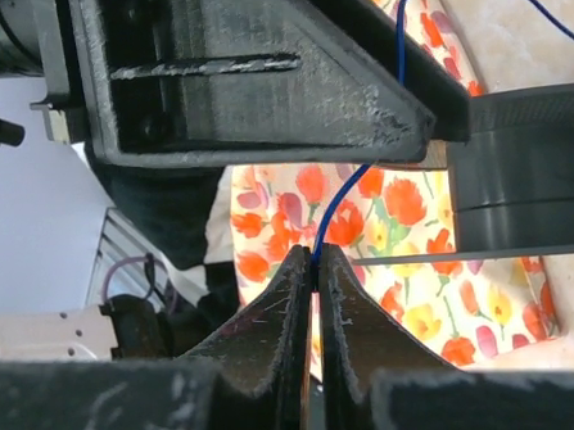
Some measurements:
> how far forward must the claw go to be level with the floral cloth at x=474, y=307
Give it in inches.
4.4
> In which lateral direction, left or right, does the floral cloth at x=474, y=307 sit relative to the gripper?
right
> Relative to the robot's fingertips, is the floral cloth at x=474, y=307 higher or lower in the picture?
lower
